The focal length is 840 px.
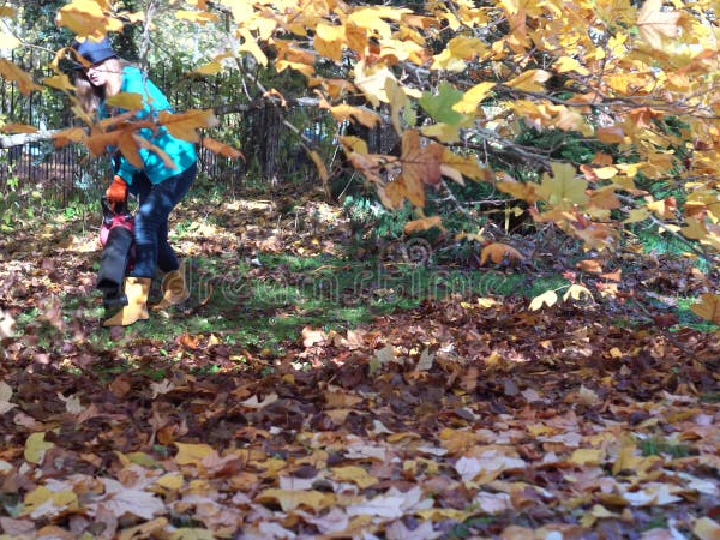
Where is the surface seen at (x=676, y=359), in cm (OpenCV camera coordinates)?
(149, 42, 398)

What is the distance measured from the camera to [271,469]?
7.41ft

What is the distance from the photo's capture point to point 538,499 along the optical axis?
198 centimetres

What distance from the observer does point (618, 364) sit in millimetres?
3892

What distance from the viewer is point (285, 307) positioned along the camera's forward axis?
560cm

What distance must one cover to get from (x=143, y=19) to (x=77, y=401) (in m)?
1.48

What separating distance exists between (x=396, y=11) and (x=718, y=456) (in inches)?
57.2

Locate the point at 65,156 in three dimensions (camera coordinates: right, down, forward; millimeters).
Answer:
(-3355, -1291, 9485)

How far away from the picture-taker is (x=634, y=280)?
6.67 metres

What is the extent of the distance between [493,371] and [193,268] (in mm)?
3434

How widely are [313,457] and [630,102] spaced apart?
1.48m

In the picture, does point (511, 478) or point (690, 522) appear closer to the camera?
point (690, 522)

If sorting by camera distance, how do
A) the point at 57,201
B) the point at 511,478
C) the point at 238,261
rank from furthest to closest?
the point at 57,201
the point at 238,261
the point at 511,478

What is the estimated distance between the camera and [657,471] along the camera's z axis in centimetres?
213

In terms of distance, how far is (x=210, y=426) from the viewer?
9.29 feet

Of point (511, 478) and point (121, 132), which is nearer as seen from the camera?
point (121, 132)

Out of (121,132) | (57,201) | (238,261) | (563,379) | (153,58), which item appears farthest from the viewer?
(153,58)

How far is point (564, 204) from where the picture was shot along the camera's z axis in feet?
6.82

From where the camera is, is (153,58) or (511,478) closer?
(511,478)

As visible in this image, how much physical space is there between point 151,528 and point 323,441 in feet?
2.89

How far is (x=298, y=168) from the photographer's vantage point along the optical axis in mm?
9869

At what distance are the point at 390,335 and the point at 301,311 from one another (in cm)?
93

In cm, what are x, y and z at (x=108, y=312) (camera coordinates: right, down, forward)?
(-149, 25, 493)
